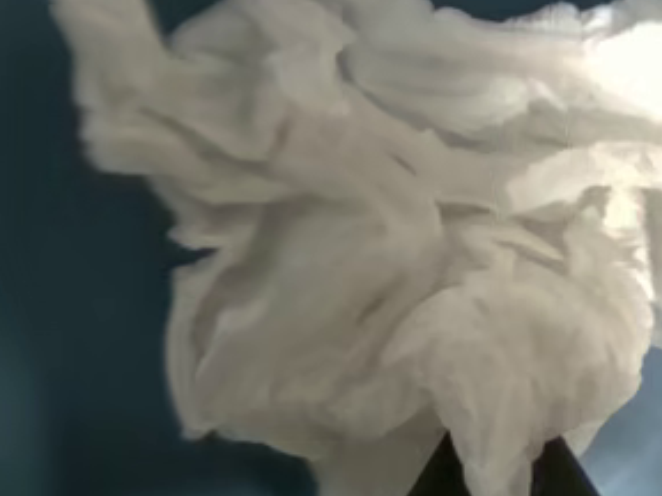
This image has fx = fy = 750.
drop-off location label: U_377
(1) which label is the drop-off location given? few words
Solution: U_377
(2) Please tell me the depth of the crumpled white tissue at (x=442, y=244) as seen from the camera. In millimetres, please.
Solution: The distance between the lens and the crumpled white tissue at (x=442, y=244) is 102 millimeters.
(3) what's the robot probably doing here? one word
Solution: Grasping
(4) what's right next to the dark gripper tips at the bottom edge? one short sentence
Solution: The crumpled pale material is right between the gripper tips.
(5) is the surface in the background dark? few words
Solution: Yes, dark bluish.
